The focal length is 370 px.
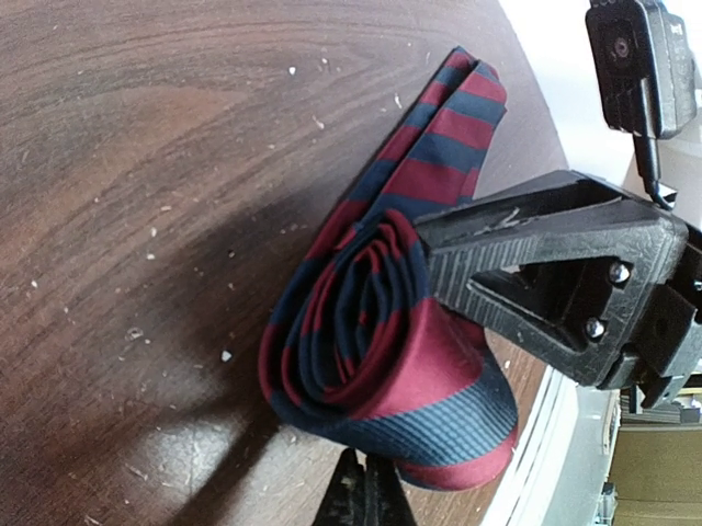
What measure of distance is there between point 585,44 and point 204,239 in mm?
543

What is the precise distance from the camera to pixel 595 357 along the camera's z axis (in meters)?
0.11

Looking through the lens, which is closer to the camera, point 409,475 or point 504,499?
point 409,475

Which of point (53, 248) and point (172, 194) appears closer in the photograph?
point (53, 248)

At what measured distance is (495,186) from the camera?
250 millimetres

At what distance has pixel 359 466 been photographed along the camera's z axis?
0.276 ft

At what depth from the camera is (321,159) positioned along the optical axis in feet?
0.45

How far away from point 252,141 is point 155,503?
0.12 m

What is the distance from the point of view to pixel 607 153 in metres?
0.45

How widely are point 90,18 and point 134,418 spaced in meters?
0.12

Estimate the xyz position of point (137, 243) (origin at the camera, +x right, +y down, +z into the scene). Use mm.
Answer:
(-60, -8, 86)

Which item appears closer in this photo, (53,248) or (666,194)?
(53,248)

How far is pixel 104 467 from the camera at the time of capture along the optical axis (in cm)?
7.0

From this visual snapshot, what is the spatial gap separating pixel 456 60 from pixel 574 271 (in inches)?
7.60

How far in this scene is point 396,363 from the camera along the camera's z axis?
0.264 ft

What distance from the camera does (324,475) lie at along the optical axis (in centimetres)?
11.9

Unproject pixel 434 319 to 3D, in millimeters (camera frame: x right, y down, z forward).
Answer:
(17, 11, 84)
